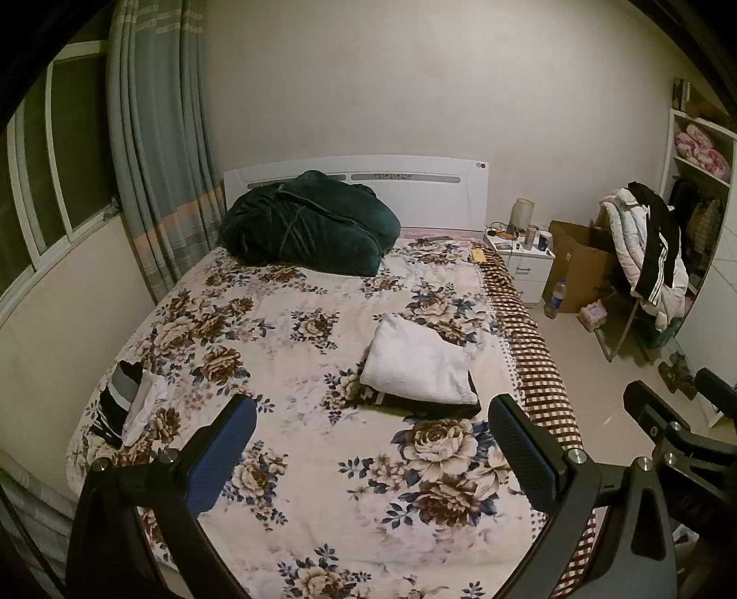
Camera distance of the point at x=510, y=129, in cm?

138.1

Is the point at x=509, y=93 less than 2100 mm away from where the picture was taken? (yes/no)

Yes.

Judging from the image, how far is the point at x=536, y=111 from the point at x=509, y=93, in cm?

22.9

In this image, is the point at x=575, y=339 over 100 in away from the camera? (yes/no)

No.

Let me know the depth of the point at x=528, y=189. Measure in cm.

161.8

